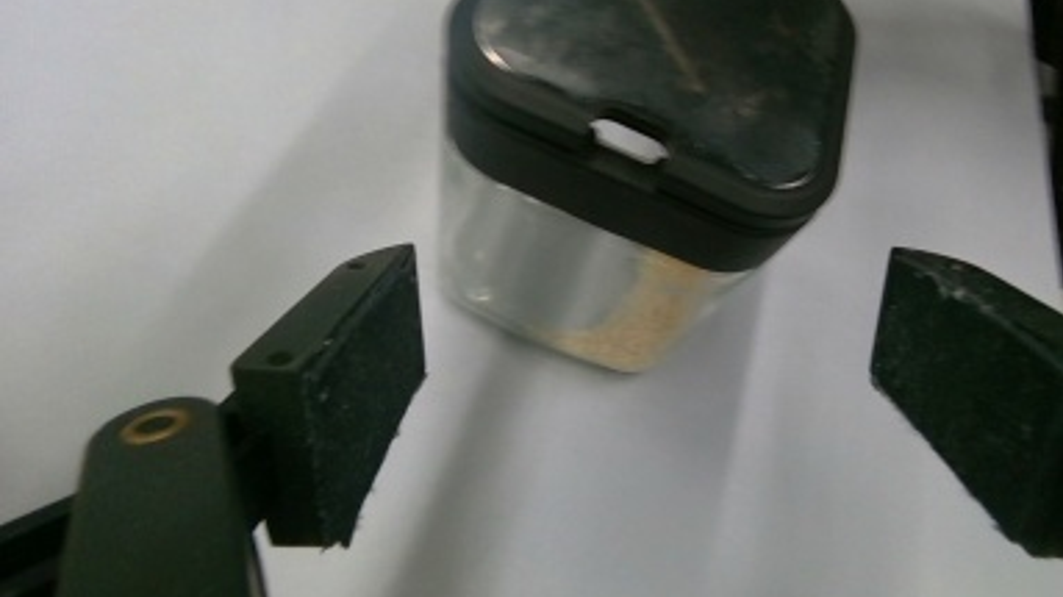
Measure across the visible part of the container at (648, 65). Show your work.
Real size ≈ 7.4 cm
Opposite edges: (444, 147), (838, 161)
Size in the image = sqrt((838 - 444)^2 + (161 - 147)^2) = 394 px
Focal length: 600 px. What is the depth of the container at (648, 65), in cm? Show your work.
Distance = focal length * real size / size in the image = 600 * 7.4 / 394 = 11.3 cm
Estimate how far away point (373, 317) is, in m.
0.083
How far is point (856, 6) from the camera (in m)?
0.287
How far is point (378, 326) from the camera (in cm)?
8.5
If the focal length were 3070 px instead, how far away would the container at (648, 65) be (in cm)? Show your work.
Distance = focal length * real size / size in the image = 3070 * 7.4 / 394 = 57.7 cm
